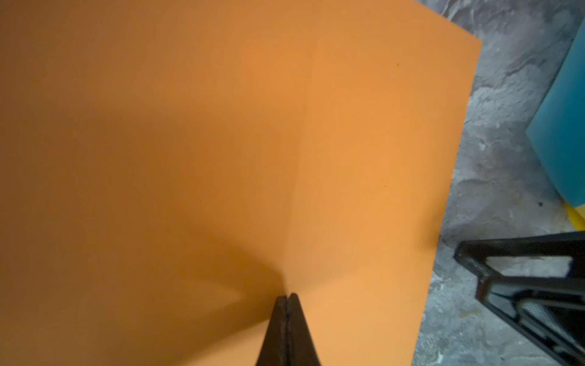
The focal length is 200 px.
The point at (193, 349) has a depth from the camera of 8.5 cm.
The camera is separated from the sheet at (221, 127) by 7.6 cm.
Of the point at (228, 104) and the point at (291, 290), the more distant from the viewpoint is the point at (291, 290).
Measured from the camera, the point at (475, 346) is 16.9 cm away.
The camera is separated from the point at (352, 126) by 9.4 cm.
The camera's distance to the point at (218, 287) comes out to 8.5 cm.
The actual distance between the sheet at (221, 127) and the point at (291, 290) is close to 7.5 cm.
